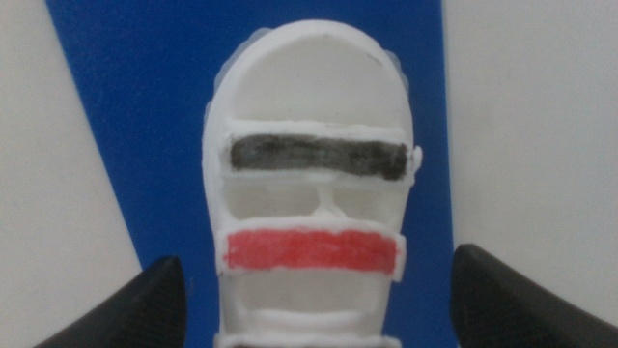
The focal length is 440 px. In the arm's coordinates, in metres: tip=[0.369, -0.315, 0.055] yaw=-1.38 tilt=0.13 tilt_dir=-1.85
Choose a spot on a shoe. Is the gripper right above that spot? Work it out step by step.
Shoe: pixel (311, 202)
Where the gripper would land: (323, 288)
Gap right in the image ≈ -0.003 m
Gap up in the image ≈ 0.030 m
Image right, in the arm's axes = (cos(yaw), sin(yaw)) = (cos(-1.38), sin(-1.38)) = (0.190, -0.982)
Image up, in the arm's axes = (-sin(yaw), cos(yaw)) = (0.982, 0.190)
Move = gap right × image right + gap up × image up = -0.003 × (0.190, -0.982) + 0.030 × (0.982, 0.190) = (0.029, 0.009) m
Target = tip + move = (0.369, -0.315) + (0.029, 0.009) = (0.398, -0.306) m
Length of the move = √(0.029² + 0.009²) = 0.030 m
Lined up (within 0.02 m)? 0.030 ≥ 0.02, so no
